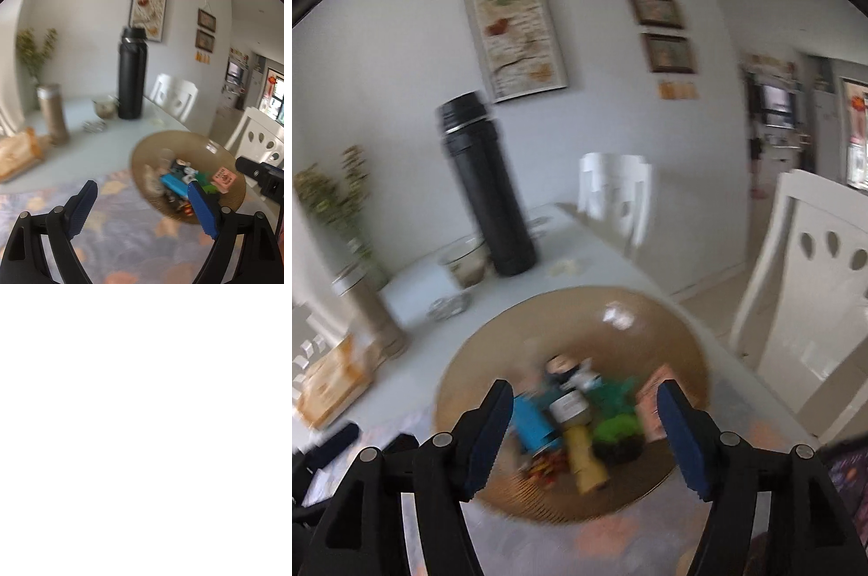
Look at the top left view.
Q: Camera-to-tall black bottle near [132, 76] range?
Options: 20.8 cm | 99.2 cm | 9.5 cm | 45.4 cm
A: 45.4 cm
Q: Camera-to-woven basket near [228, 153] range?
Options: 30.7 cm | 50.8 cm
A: 30.7 cm
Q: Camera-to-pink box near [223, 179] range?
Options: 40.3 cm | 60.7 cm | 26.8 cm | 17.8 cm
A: 26.8 cm
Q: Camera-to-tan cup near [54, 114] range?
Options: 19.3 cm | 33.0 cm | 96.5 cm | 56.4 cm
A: 33.0 cm
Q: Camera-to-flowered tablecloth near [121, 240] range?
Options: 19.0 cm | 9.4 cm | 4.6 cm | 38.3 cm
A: 19.0 cm
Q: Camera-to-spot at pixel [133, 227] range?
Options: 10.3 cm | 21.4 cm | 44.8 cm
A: 21.4 cm
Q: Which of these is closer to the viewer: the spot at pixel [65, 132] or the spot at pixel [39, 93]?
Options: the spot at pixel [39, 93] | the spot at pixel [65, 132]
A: the spot at pixel [39, 93]
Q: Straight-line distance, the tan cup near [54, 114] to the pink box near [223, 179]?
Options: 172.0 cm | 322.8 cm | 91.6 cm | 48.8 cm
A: 48.8 cm
